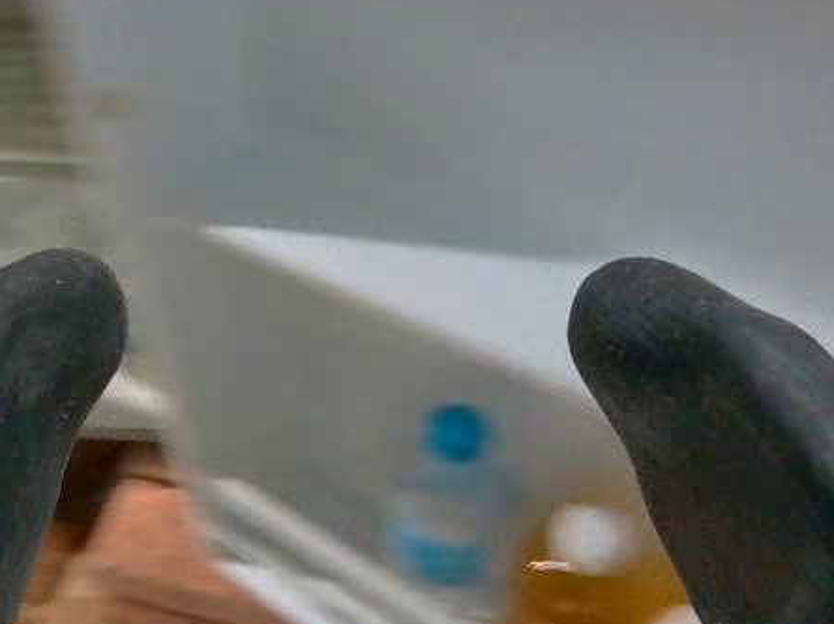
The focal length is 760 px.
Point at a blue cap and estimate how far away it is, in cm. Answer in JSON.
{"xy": [456, 430], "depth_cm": 40.2}
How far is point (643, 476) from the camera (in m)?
0.090
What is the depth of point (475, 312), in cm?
32.0
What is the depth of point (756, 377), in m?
0.069
